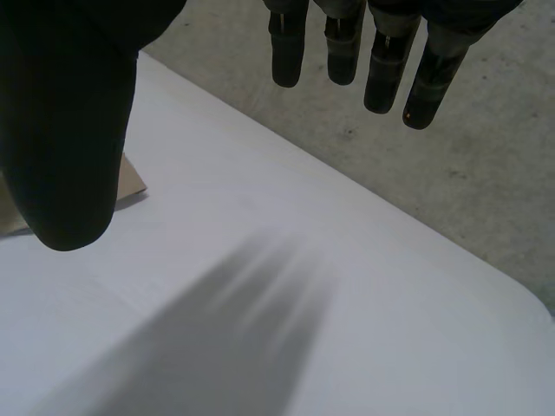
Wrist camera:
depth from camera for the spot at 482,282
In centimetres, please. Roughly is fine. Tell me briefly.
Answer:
Measured from the camera, the spot at 482,282 is 54 centimetres away.
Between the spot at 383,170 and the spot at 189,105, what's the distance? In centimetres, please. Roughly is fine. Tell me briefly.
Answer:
The 3D distance between the spot at 383,170 and the spot at 189,105 comes to 38 centimetres.
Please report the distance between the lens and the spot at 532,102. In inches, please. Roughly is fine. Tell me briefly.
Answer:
In this image, the depth of the spot at 532,102 is roughly 21 inches.
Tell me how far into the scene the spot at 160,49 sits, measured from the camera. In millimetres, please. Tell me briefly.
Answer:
The camera is separated from the spot at 160,49 by 763 millimetres.
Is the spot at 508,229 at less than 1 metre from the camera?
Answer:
Yes
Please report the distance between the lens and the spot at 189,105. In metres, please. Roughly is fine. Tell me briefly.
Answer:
Along the camera's viewing axis, the spot at 189,105 is 0.61 metres out.
